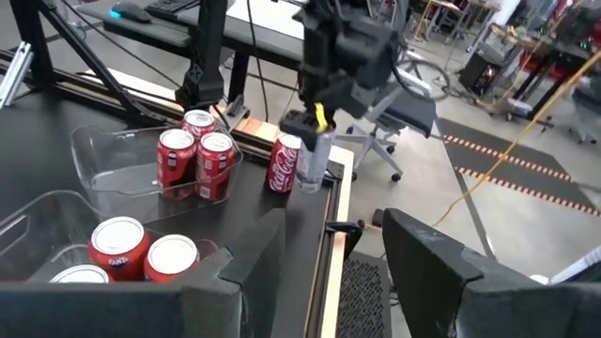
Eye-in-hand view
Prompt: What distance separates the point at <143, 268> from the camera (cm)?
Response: about 37 cm

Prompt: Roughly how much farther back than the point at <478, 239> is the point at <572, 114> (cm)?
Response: about 211 cm

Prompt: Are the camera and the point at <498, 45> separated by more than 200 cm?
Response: yes

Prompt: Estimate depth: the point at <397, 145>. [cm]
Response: about 274 cm

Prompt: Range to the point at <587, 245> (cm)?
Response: about 234 cm

